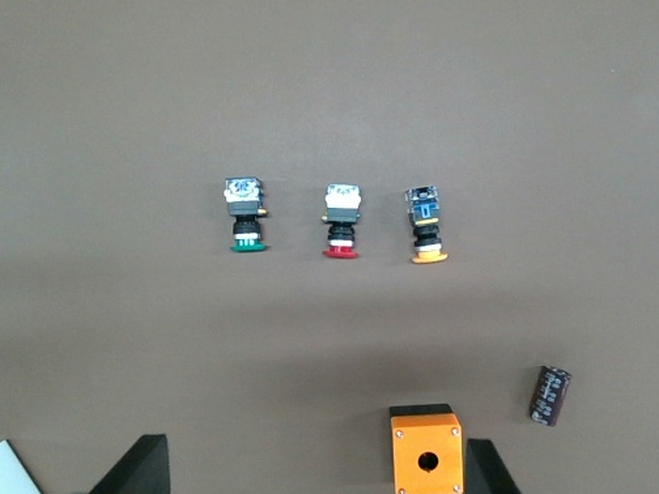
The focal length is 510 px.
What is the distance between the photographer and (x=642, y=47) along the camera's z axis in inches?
21.20

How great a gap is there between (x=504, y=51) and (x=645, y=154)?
19.5 centimetres

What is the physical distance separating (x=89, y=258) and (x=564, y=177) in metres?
0.54

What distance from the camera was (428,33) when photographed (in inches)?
21.66

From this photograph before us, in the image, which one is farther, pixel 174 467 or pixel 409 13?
pixel 174 467

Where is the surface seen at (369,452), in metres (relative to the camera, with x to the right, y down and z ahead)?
(0.047, 0.242, 0.583)

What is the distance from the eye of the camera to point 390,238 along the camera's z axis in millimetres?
566

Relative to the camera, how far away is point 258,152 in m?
0.57

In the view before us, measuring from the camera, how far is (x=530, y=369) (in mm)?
567

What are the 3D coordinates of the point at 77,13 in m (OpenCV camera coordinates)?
(-0.272, -0.253, 0.569)

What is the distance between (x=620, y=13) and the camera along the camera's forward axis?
1.764 feet

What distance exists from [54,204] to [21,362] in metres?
0.19

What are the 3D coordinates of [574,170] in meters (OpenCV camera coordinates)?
(0.272, -0.085, 0.550)

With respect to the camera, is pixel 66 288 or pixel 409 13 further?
pixel 66 288

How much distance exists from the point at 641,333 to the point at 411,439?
0.29 m

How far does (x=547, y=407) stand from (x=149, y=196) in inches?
19.75

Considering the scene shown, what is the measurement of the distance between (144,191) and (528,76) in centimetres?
44.3

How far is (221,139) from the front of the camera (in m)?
0.57

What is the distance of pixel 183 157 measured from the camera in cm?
57.3

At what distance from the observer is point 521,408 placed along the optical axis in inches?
22.44
